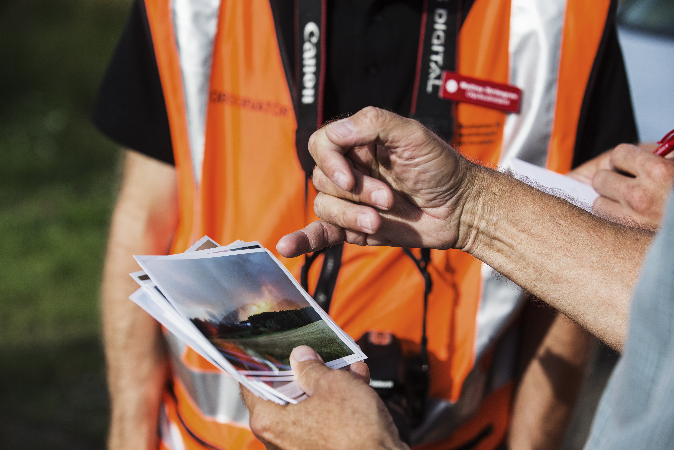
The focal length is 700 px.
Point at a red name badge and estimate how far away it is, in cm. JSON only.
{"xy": [480, 92], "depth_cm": 64.1}
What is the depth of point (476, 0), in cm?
64.3
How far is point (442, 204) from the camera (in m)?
0.545
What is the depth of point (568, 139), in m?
0.664
